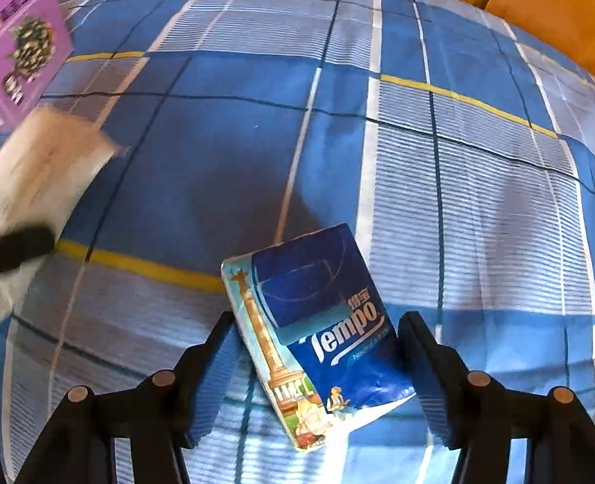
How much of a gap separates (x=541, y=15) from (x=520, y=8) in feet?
0.120

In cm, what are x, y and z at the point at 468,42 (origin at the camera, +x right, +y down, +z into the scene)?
(16.0, -19.0, 21.8)

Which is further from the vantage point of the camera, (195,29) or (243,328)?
(195,29)

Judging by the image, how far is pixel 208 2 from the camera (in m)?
0.217

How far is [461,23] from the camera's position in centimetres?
23.2

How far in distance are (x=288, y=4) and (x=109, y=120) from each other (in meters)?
0.181

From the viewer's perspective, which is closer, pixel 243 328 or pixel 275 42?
pixel 243 328

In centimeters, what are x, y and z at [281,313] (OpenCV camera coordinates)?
(-0.6, 2.4, 10.1)

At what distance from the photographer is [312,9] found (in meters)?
0.215

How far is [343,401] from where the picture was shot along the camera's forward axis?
92 millimetres

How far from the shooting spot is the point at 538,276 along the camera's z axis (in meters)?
0.139

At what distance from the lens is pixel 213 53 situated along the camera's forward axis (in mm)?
188

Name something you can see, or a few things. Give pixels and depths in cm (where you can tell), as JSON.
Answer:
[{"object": "blue Tempo tissue pack", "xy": [322, 311], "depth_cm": 10.2}, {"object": "purple box", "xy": [3, 38]}]

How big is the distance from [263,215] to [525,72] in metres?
0.295

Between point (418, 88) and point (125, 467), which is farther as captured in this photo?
point (418, 88)

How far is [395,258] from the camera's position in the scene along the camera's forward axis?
141mm

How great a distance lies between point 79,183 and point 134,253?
0.045 meters

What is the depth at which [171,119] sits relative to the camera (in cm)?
16.5
